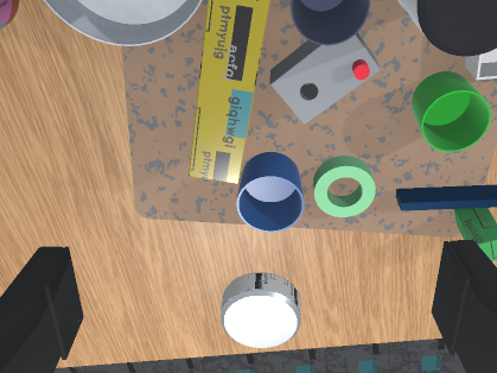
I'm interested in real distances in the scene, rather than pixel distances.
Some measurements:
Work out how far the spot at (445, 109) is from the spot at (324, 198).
12.8 centimeters
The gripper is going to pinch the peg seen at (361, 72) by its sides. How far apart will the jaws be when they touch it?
1.2 centimeters
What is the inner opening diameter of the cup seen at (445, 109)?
4.9 centimeters
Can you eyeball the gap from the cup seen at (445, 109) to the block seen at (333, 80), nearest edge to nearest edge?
4.5 centimeters
